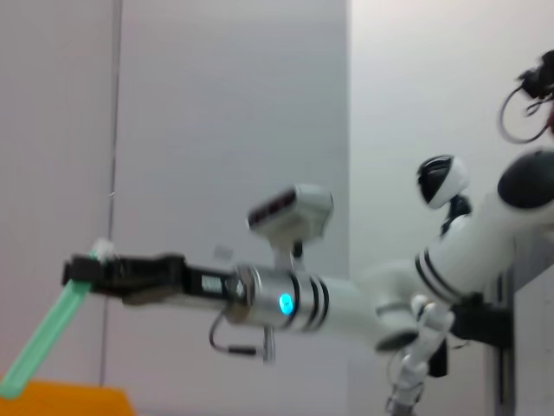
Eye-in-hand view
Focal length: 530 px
**Can you estimate how far the spot at pixel (461, 370) is from the spot at pixel (513, 337)?
A. 2.6 m B. 1.3 m C. 0.6 m D. 0.3 m**
C. 0.6 m

**Can you estimate how far the spot at pixel (57, 366) is from the spot at pixel (412, 99)?
A. 1.0 m B. 2.3 m**
B. 2.3 m

**Can you estimate how far the spot at pixel (418, 349) is from the spot at pixel (63, 338)?
A. 1.4 m B. 0.7 m**
A. 1.4 m

**What is the depth value of the spot at pixel (418, 349)?
A. 3.4 m B. 1.9 m**
B. 1.9 m

**I want to know how far the spot at pixel (412, 99) is from the camera.
A. 2.6 m B. 1.4 m**
A. 2.6 m

**Which lies at a shorter distance from the camera: the spot at pixel (513, 337) or the spot at pixel (221, 185)?
A. the spot at pixel (221, 185) B. the spot at pixel (513, 337)**
A. the spot at pixel (221, 185)

**Estimate the camera's range to the spot at pixel (57, 366).
A. 0.8 m B. 0.4 m**
A. 0.8 m

**Identify the one closer to the camera: the spot at pixel (63, 338) or the spot at pixel (461, 370).
A. the spot at pixel (63, 338) B. the spot at pixel (461, 370)**
A. the spot at pixel (63, 338)

